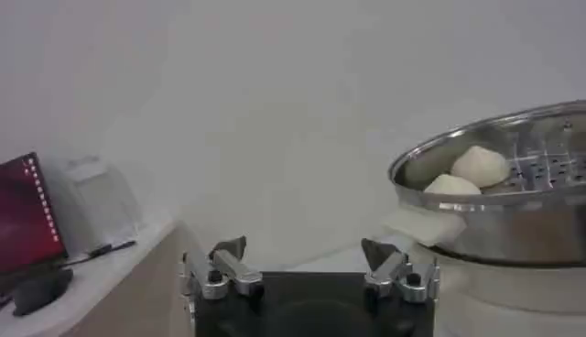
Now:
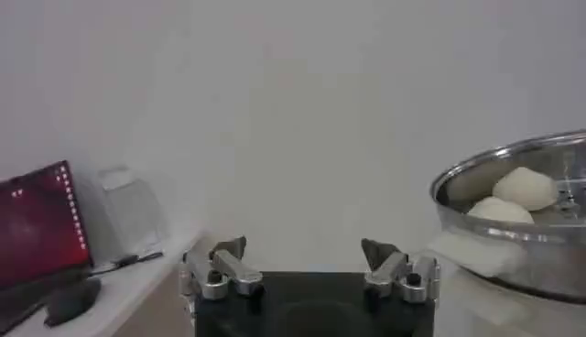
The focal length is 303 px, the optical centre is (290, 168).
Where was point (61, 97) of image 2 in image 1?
[25, 87]
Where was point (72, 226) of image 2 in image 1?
[44, 219]
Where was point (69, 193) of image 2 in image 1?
[38, 186]
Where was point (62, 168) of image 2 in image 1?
[30, 161]
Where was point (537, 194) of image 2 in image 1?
[490, 171]
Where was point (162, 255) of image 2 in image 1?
[135, 243]
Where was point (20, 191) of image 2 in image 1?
out of view
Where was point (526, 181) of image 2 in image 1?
[480, 159]
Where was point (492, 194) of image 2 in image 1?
[448, 173]
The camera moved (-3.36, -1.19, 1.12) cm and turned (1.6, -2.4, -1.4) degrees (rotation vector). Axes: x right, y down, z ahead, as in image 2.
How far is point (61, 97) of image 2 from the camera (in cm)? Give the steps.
Match in image 1: (25, 87)
Lens distortion: small
Without the rotation = (25, 87) rotated by (-1.6, 2.4, 1.4) degrees = (50, 93)
Parallax in x = 50 - 61 = -11 px
Pixels from centre = 50 - 290 = -240 px
Depth = (focal length · move right - pixels from centre · move ahead) / parallax = (303 · (-3.36) - (-240) · 1.12) / (-11) = (-1018.08 - (-268.8)) / (-11) = -749.28 / (-11) = 68.1 cm
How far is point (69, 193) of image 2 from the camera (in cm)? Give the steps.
Match in image 1: (38, 186)
Lens distortion: small
Without the rotation = (38, 186) rotated by (-1.6, 2.4, 1.4) degrees = (58, 188)
Parallax in x = 58 - 69 = -11 px
Pixels from centre = 58 - 290 = -232 px
Depth = (focal length · move right - pixels from centre · move ahead) / parallax = (303 · (-3.36) - (-232) · 1.12) / (-11) = (-1018.08 - (-259.84)) / (-11) = -758.24 / (-11) = 68.9 cm
